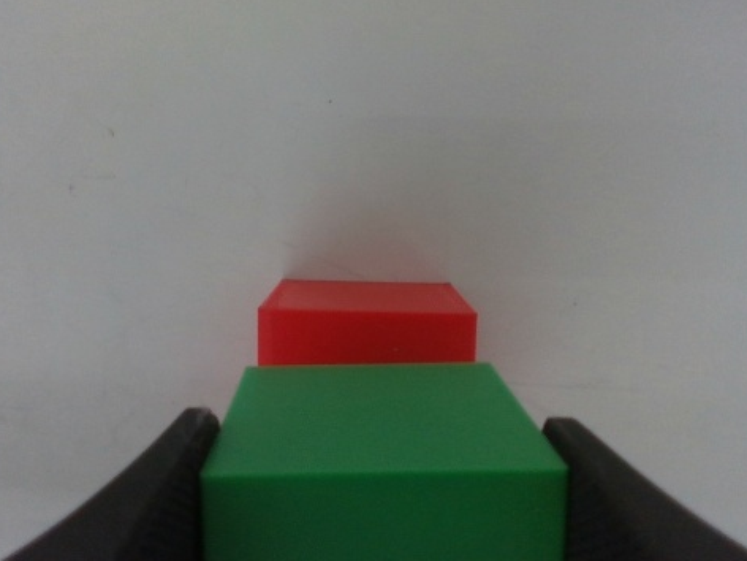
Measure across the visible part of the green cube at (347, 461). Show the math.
Physical span ≈ 5.2 cm
Edge pixels: (206, 461), (562, 461)
Span in the image = 562 - 206 = 356 px
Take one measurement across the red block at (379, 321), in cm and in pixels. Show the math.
Physical span ≈ 5.6 cm
Edge pixels: (258, 321), (475, 321)
Span in the image = 475 - 258 = 217 px
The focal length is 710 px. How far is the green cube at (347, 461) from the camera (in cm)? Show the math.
Depth = focal length · physical span / span in the image = 710 · 5.2 / 356 = 10.4 cm
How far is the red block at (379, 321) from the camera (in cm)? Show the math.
Depth = focal length · physical span / span in the image = 710 · 5.6 / 217 = 18.3 cm
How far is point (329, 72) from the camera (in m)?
0.200
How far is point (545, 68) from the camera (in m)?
0.199
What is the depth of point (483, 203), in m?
0.204
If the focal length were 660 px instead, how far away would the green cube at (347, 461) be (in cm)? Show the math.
Depth = focal length · physical span / span in the image = 660 · 5.2 / 356 = 9.6 cm
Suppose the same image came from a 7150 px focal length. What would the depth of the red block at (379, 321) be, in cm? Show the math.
Depth = focal length · physical span / span in the image = 7150 · 5.6 / 217 = 184.5 cm
